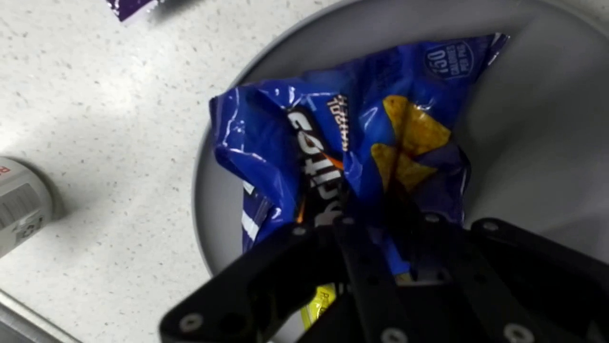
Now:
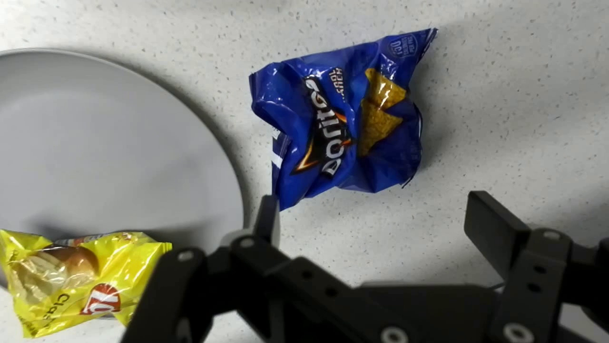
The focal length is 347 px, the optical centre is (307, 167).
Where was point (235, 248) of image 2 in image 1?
on the gripper
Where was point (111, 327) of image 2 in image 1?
out of view
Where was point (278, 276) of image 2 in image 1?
on the gripper
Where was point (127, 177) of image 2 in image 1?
hidden
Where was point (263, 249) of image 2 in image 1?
on the gripper
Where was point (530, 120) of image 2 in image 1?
out of view
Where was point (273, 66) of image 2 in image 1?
moved
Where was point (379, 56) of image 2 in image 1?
moved
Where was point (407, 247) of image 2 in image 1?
out of view
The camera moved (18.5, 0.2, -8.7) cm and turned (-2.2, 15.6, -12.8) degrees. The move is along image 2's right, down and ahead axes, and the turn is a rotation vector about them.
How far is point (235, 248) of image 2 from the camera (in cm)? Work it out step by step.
Match in image 1: it moves with the camera, so can't triangulate
Estimated depth ≈ 10.9 cm
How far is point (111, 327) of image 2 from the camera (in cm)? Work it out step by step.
Match in image 1: out of view, so can't triangulate
Estimated depth ≈ 38.6 cm
